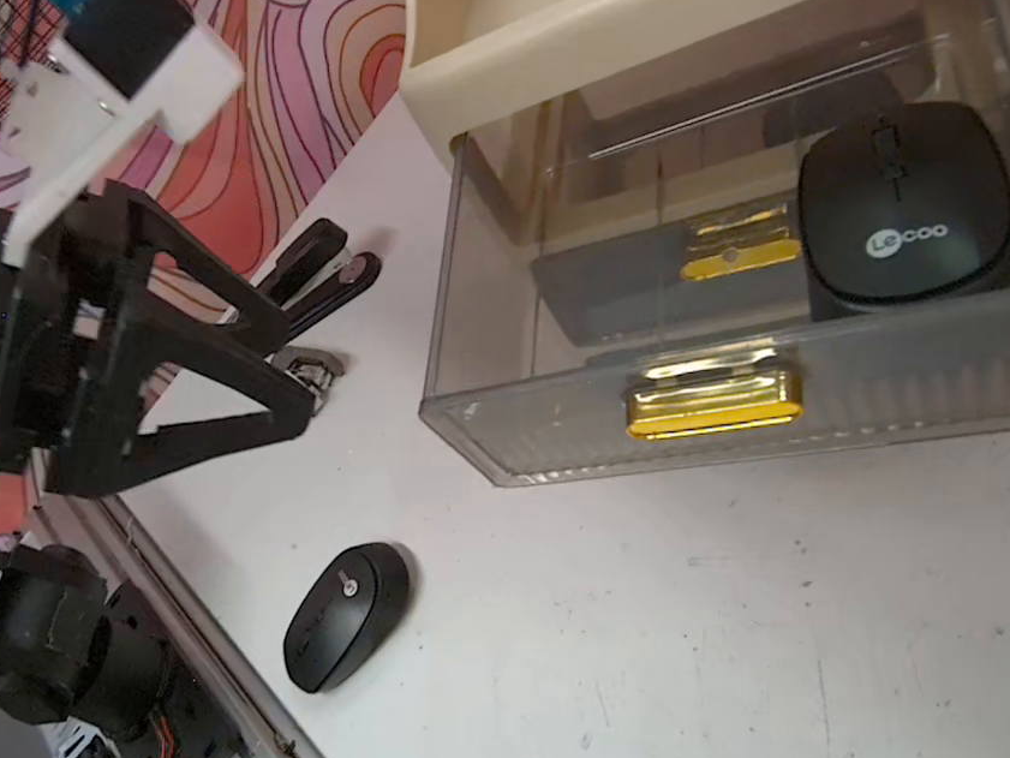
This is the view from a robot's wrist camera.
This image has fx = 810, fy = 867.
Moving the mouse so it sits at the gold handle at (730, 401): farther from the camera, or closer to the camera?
Closer
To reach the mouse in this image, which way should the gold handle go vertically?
Down
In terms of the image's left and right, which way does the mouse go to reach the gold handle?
Right
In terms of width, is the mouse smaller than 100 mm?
Yes
